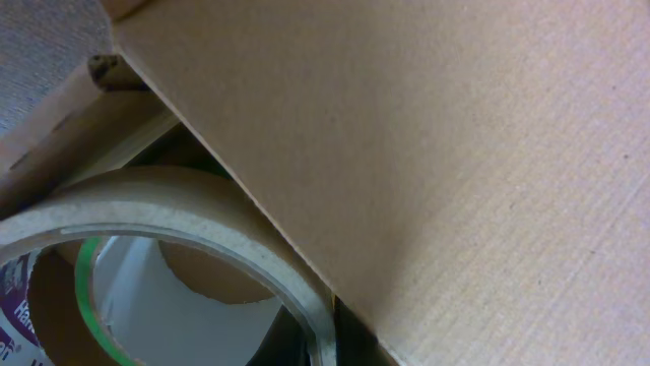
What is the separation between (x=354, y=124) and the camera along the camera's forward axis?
0.070 metres

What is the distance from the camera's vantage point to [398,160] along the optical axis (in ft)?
0.235

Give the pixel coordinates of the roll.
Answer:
(143, 201)

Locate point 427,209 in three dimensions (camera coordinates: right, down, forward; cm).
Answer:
(2.3, 0.6, 7.4)

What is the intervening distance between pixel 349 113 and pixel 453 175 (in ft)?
0.091

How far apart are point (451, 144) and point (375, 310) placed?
4.1 cm

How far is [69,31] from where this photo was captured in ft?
0.463

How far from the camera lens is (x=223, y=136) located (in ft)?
0.214

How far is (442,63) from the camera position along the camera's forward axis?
7.3cm

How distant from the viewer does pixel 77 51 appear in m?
0.144

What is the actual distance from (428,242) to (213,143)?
51 millimetres

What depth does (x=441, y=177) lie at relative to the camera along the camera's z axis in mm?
74

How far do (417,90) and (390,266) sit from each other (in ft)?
0.128

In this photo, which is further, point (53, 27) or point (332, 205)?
point (53, 27)

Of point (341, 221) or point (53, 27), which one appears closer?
point (341, 221)

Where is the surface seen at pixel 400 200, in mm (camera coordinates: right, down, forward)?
(17, 4, 72)

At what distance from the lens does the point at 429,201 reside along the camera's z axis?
0.241ft
